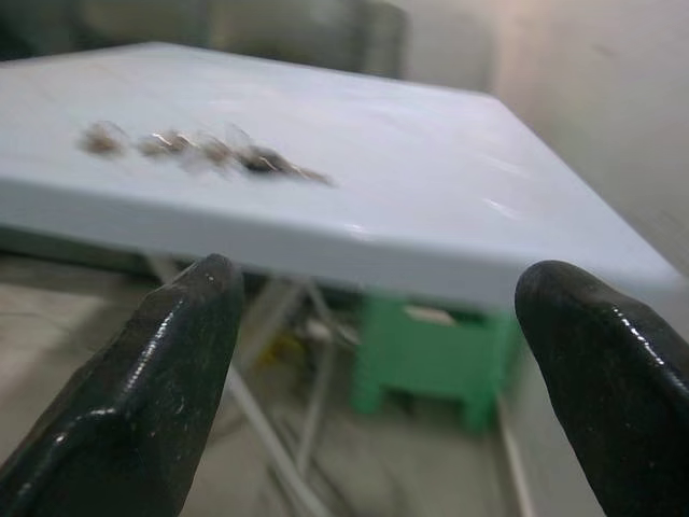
does the keys @ column 204, row 149 sit closer to the lens than the surface at column 490, row 378 does
Yes
does the surface at column 552, row 196 sit closer to the lens than the surface at column 445, row 102 does
Yes
does the surface at column 172, row 390 sit closer to the lens than the surface at column 413, row 343 does
Yes
does the surface at column 596, row 430 sit closer to the lens than the surface at column 403, row 167 does
Yes
